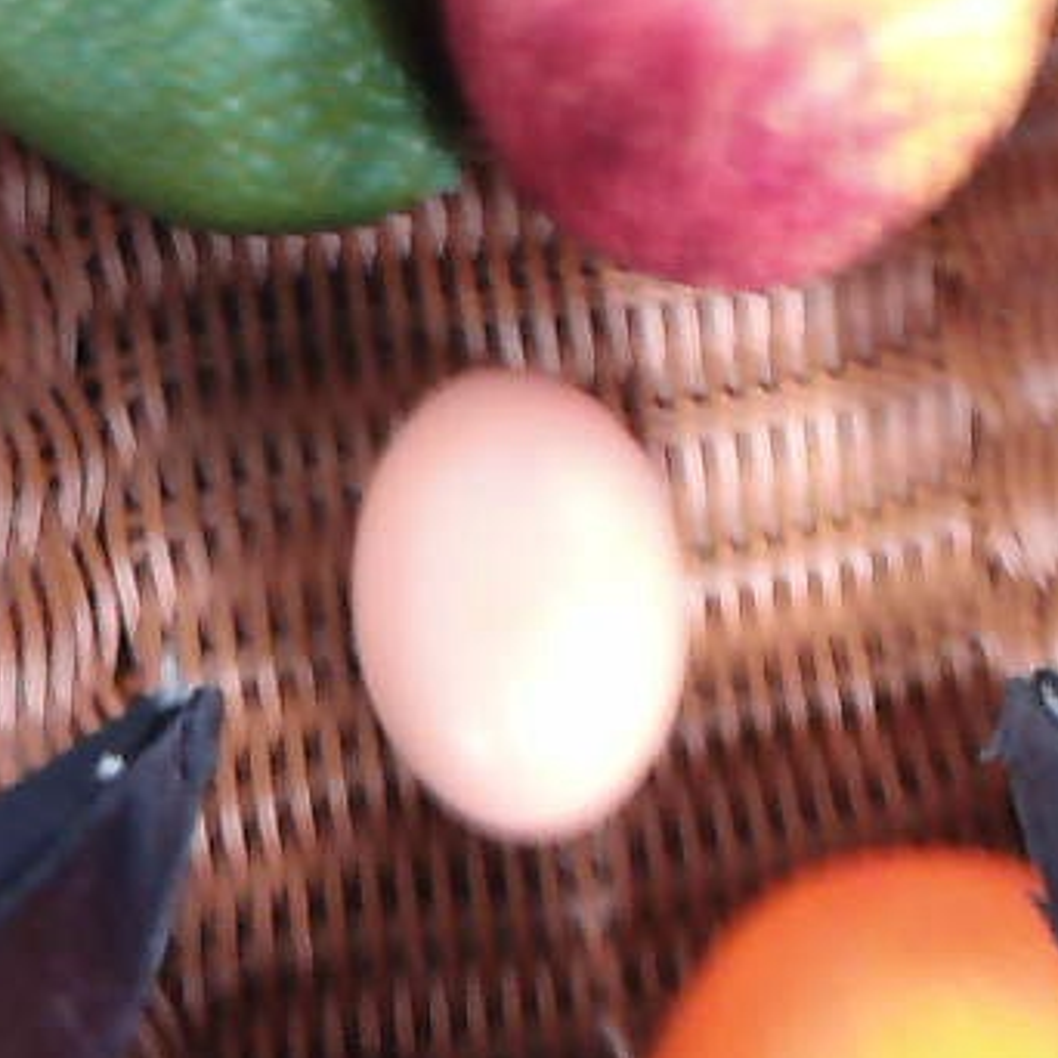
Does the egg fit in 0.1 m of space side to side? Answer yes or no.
Yes
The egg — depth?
0.171 m
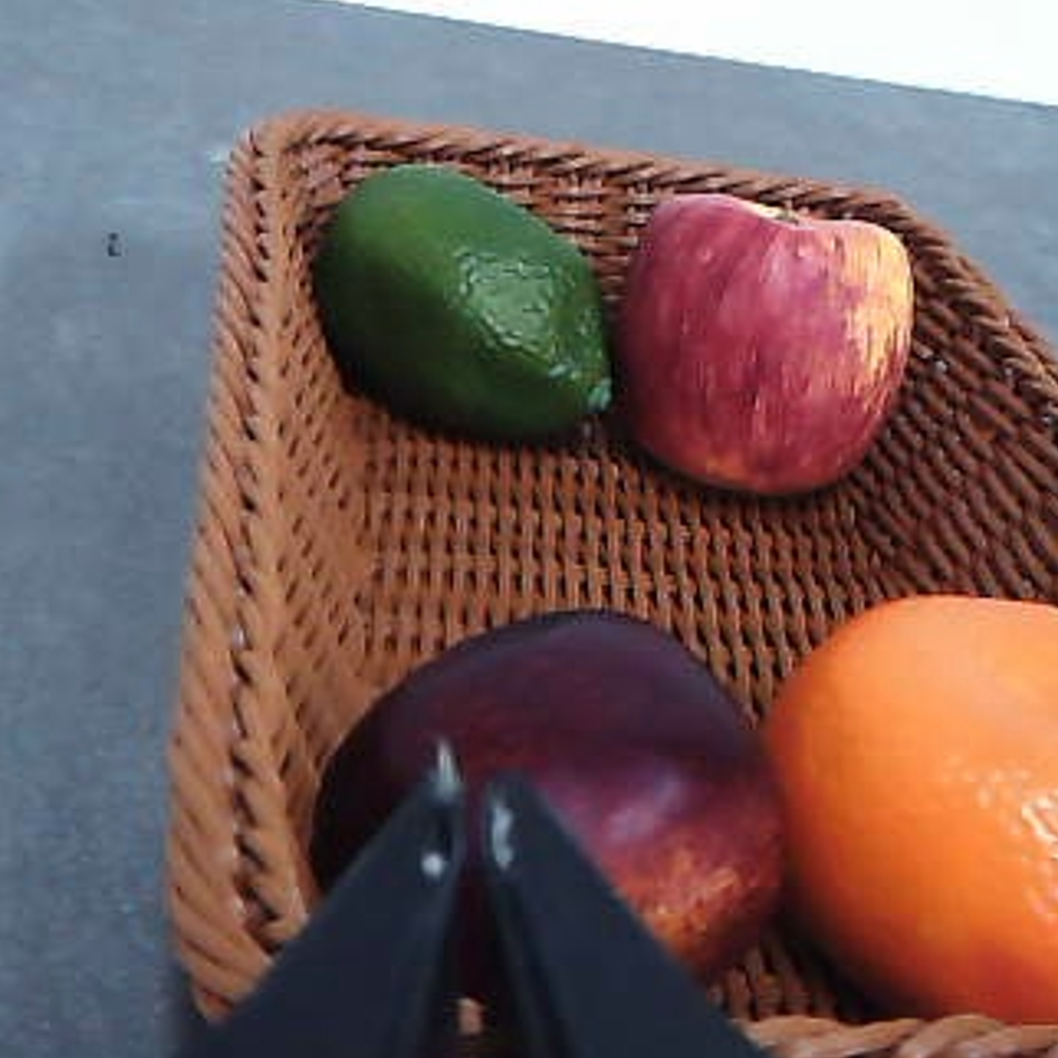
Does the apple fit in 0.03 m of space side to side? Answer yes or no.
No
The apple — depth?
0.338 m
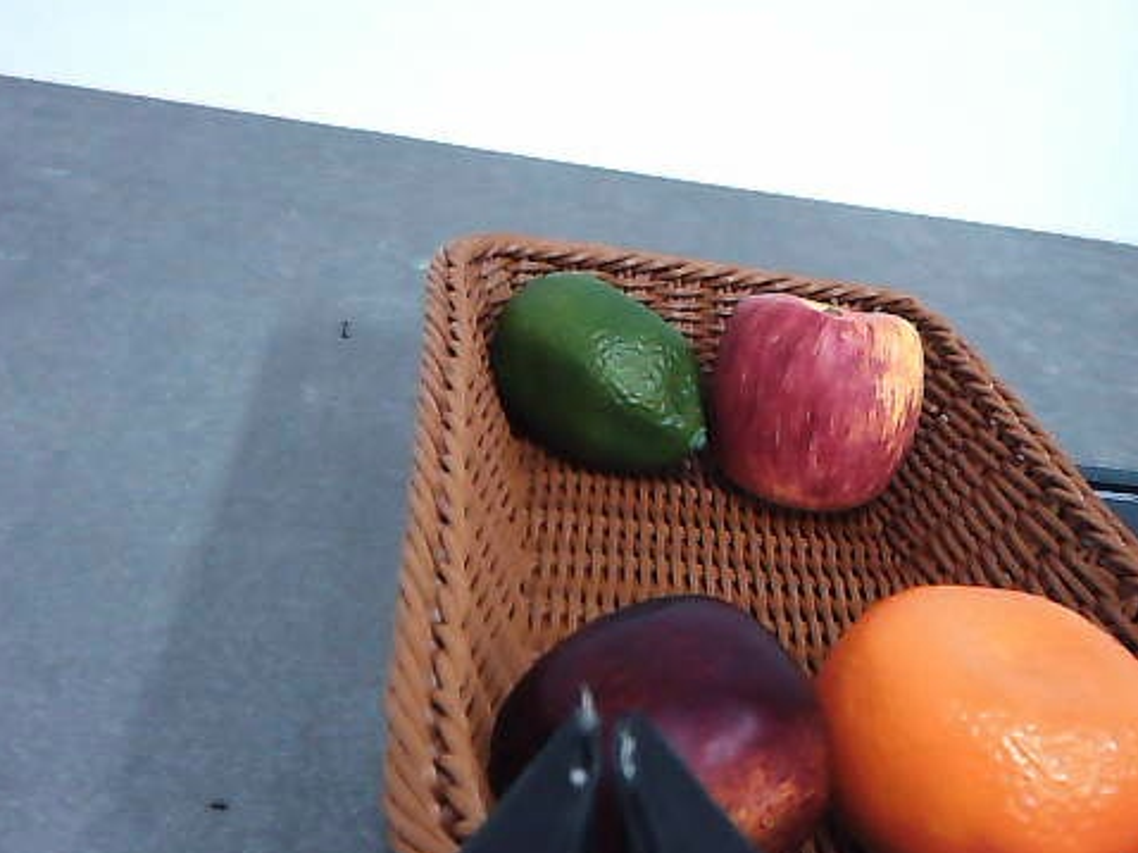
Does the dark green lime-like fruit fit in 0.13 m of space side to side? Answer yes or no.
Yes
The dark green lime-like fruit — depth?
0.348 m
